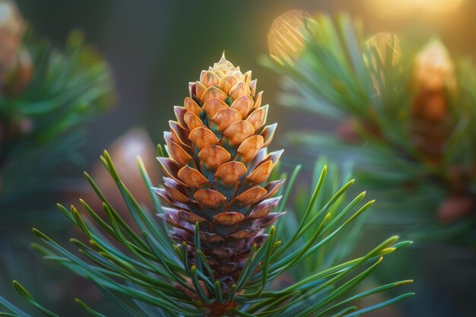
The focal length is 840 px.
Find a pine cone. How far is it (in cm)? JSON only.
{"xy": [221, 170], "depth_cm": 18.7}
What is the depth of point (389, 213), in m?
0.27
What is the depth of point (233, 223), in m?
0.19
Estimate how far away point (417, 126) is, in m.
0.27
